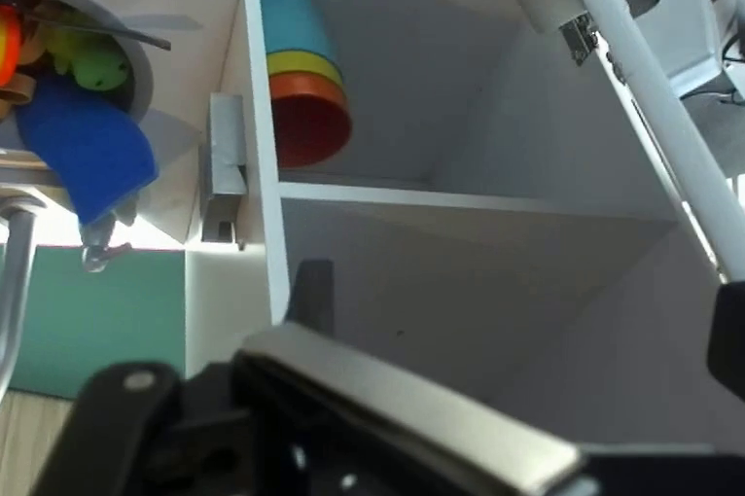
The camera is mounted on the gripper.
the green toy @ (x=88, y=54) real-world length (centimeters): 5
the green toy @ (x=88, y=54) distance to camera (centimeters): 44
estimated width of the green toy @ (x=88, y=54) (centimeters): 3
